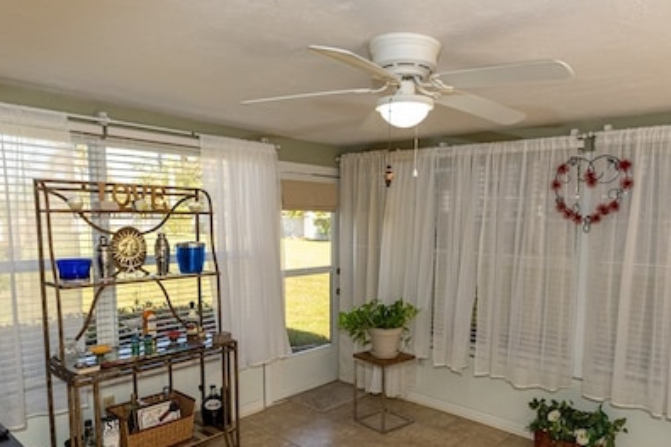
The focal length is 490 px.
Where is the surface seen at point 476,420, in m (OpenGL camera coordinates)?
(1.16, -1.62, -3.76)

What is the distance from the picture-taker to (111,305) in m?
3.28

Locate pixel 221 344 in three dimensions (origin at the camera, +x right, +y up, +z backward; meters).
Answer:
(-0.74, -0.80, -3.24)

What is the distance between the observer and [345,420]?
12.6 ft

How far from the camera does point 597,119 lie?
3.16 meters

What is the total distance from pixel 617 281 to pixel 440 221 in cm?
142

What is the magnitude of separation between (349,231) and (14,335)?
2687 millimetres

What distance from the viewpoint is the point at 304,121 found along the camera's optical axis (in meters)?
3.55

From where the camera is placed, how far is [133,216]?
335 cm

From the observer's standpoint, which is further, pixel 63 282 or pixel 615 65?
pixel 63 282

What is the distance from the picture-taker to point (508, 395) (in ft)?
11.8

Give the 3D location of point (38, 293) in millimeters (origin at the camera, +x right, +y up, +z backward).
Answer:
(-1661, -410, -2930)

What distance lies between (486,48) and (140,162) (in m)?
2.42

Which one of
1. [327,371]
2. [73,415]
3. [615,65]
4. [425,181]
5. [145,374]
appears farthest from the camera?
[327,371]

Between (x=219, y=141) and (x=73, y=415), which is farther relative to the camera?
(x=219, y=141)

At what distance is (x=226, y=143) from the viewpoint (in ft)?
12.2

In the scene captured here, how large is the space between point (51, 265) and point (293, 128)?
1.84 m

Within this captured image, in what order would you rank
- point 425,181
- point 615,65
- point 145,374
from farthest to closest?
point 425,181, point 145,374, point 615,65

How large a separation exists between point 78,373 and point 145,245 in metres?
0.83

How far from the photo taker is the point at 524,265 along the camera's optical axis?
11.1ft

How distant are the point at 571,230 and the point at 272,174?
2286 millimetres

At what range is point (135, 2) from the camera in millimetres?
1729

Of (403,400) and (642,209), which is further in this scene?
(403,400)
